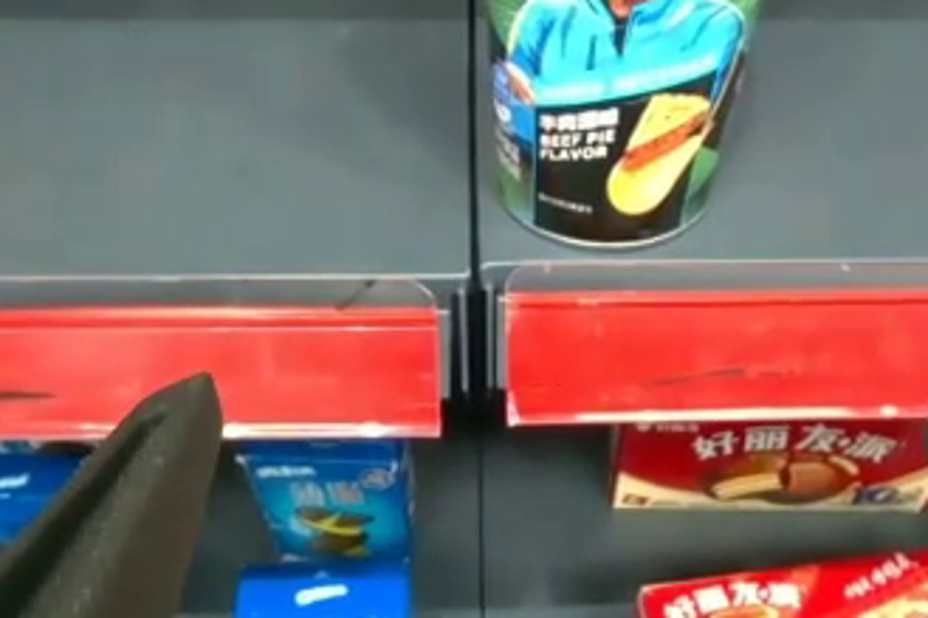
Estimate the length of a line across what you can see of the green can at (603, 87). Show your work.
Actual span ≈ 6.2 cm
Edges: (492, 87), (737, 87)
Span in pixels = 737 - 492 = 245 px
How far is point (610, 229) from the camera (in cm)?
25.1
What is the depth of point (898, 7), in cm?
33.5
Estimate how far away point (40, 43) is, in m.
0.332
